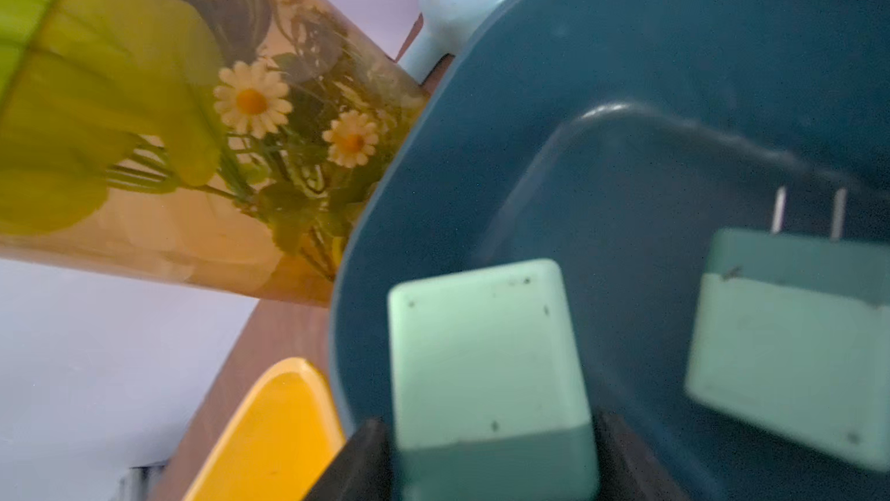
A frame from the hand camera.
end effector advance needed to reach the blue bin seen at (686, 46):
0.08 metres
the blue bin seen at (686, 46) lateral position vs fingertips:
0.07 metres right
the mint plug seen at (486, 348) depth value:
0.08 metres
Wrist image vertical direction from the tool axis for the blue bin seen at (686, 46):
Up
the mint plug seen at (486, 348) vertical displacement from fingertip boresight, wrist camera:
0.03 metres up
